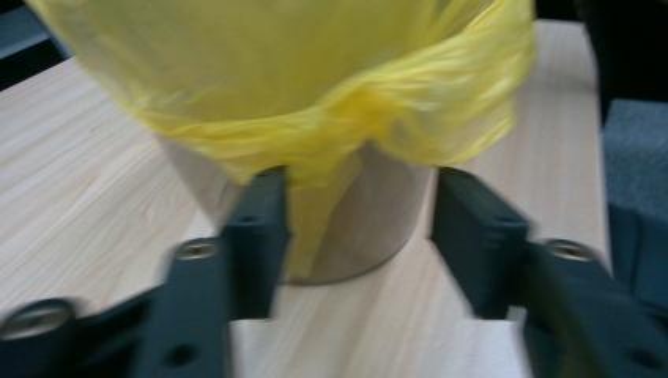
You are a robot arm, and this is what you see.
What depth does the camera see the round bin @ (347, 229) at? Round it.
Answer: Approx. 16 centimeters
Pixel (578, 222): less than 10 centimeters from camera? Yes or no?
Answer: No
Which one is more in the foreground, pixel (615, 159) or pixel (251, 271)?
Answer: Pixel (251, 271)
How far off is pixel (24, 101) from whoever took this picture? Round it.
Answer: Approx. 37 centimeters
Estimate, in the real 3D scene, the distance from pixel (520, 112) to the round bin @ (347, 229). Round it.
Answer: Approx. 22 centimeters
Of the two, pixel (520, 112) and pixel (525, 263), which is closest to the camera?
Answer: Pixel (525, 263)
Guess how far pixel (218, 262) is from the lens. Round it.
Answer: Approx. 7 centimeters
